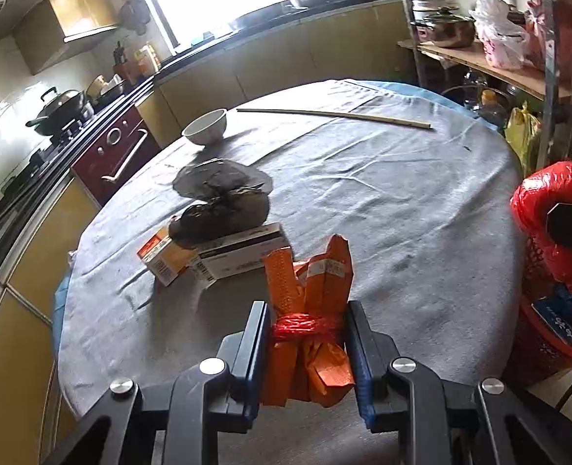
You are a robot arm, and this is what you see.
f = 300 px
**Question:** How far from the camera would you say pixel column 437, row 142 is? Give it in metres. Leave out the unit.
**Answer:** 0.398

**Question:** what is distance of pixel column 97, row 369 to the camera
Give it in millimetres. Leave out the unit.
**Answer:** 322

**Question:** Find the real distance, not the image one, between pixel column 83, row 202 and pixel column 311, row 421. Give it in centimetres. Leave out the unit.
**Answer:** 86.8

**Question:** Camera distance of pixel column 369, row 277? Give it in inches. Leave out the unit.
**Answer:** 11.3

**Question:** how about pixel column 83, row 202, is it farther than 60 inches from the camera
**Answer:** No

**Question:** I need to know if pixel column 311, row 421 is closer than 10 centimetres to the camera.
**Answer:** No

